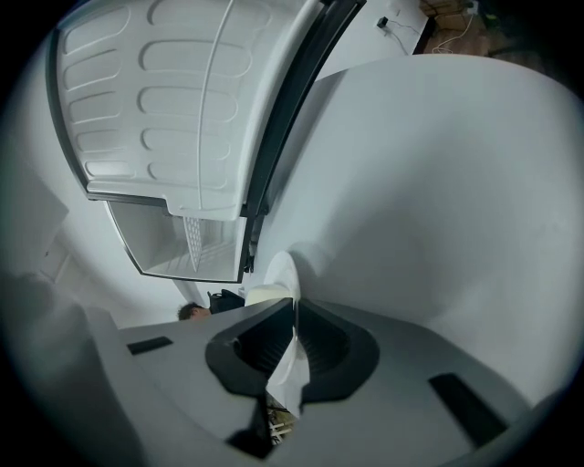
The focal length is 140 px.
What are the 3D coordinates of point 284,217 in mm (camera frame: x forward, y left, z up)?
(239, 20, 26)

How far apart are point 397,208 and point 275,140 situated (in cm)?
17.4

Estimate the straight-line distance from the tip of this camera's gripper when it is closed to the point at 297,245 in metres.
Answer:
0.088

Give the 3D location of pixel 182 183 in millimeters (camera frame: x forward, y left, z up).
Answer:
(196, 198, 86)

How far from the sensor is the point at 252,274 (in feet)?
1.802

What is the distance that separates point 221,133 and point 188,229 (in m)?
0.336

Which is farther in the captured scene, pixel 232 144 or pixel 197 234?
pixel 197 234

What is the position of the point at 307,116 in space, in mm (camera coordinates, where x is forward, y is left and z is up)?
(173, -17, 176)

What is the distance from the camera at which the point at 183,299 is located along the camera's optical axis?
144.9cm

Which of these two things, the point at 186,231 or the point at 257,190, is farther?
the point at 186,231

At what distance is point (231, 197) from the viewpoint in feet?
0.785

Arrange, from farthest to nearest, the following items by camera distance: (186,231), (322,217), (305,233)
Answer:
(186,231) → (305,233) → (322,217)

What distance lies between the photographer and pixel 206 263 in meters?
0.546

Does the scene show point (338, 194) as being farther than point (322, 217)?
No

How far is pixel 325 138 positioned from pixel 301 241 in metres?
0.126

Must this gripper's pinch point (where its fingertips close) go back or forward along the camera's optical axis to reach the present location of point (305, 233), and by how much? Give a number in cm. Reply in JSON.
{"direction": "forward", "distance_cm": 6.2}

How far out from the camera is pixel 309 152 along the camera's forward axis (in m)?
0.164

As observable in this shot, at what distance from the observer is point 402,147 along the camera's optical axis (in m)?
0.063

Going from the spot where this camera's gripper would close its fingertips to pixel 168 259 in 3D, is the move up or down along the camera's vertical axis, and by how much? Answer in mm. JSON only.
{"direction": "down", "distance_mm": 66}

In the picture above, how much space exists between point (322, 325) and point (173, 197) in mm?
285

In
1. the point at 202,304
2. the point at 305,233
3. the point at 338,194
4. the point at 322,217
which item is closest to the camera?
the point at 338,194

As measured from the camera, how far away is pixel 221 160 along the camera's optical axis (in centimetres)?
18.6

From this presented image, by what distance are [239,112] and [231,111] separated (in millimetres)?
11

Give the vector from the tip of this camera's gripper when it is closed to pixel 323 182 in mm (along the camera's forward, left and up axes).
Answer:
(32, -36, 105)

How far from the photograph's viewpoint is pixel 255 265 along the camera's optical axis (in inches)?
19.37

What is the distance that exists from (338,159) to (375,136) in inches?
1.65

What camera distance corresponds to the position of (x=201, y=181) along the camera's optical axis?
203 mm
